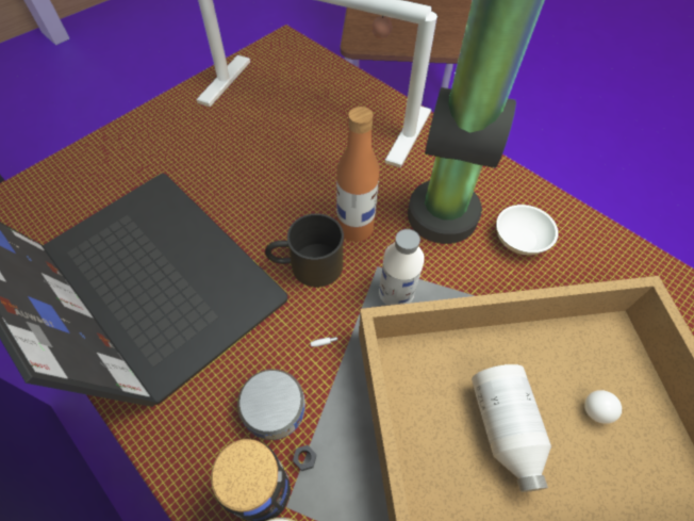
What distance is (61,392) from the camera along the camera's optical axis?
1.35 meters

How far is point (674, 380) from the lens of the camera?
0.63 metres

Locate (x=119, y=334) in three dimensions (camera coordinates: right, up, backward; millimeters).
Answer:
(-328, -106, -662)

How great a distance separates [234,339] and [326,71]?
2.067 ft

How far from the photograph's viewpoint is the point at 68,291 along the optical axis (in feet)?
2.20

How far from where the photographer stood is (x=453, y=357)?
66.2 cm

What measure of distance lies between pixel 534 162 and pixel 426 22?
4.348ft

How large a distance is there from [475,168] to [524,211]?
0.17 metres

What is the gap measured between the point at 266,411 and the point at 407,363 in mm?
202

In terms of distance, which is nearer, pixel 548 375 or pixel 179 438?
pixel 179 438

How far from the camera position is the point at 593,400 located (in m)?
0.60

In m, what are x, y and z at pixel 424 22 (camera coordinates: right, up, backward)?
(0.112, 0.347, -0.704)

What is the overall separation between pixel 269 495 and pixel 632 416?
473 mm

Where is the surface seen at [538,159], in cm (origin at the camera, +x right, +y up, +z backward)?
(73.9, 39.1, -188.9)

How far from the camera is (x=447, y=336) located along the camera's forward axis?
0.68m

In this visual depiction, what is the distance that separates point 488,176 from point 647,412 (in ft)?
1.42

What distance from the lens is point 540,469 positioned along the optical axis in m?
0.54

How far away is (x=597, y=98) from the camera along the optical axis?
82.11 inches

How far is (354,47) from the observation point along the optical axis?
1510 mm
